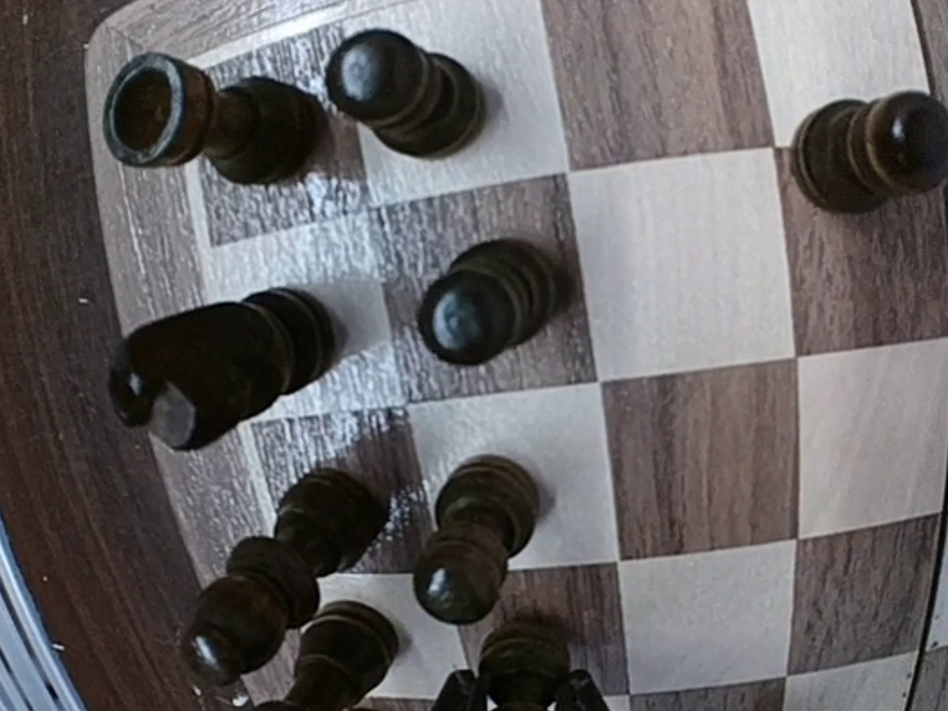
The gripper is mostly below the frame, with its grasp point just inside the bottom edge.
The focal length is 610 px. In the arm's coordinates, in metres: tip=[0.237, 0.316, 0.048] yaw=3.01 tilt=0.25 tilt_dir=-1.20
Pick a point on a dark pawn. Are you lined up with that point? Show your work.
Dark pawn: pixel (865, 154)
Where the gripper would land: (520, 694)
Error right in the picture ≈ 0.040 m
Error up in the picture ≈ 0.083 m
Picture right, in the arm's axes = (cos(yaw), sin(yaw)) = (cos(3.01), sin(3.01)) = (-0.991, 0.131)
Picture up, in the arm's axes = (-sin(yaw), cos(yaw)) = (-0.131, -0.991)
Move = error right × picture right + error up × picture up = 0.040 × (-0.991, 0.131) + 0.083 × (-0.131, -0.991) = (-0.051, -0.077) m
New position = tip + move = (0.237, 0.316) + (-0.051, -0.077) = (0.186, 0.239) m
Distance to move = √((-0.051)² + (-0.077)²) = 0.092 m
Lined up (within 0.02 m)? 0.092 ≥ 0.02, so no
